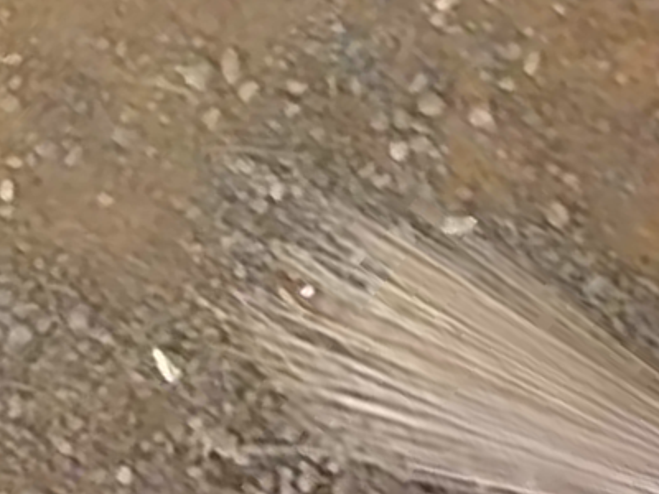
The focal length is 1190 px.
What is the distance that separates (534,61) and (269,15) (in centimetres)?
39.2

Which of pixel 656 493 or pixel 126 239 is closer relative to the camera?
pixel 656 493

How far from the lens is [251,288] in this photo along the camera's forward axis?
1.58 m

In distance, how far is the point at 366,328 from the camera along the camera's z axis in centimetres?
156.3

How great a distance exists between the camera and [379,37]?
5.736ft

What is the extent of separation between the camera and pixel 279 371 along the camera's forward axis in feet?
5.03

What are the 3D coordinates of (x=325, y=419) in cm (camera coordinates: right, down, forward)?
(-0.5, 21.8, 150.8)

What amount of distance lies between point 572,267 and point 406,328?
0.24 m

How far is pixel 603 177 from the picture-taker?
1.67m

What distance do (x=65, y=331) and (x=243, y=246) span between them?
0.26 meters

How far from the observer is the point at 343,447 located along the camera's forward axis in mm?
1495

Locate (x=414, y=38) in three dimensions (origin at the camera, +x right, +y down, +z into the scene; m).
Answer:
(0.124, -0.305, 1.746)

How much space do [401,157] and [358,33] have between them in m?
0.21

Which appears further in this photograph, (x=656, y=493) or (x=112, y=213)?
(x=112, y=213)

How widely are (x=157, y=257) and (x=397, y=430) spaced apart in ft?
1.30

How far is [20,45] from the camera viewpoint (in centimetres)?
172.8

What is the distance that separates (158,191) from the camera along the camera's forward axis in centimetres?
164.7

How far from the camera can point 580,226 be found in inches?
64.10

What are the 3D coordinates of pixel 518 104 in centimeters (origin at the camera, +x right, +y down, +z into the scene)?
(27.0, -20.4, 169.8)

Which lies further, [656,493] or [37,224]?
[37,224]

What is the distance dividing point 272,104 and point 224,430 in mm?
478
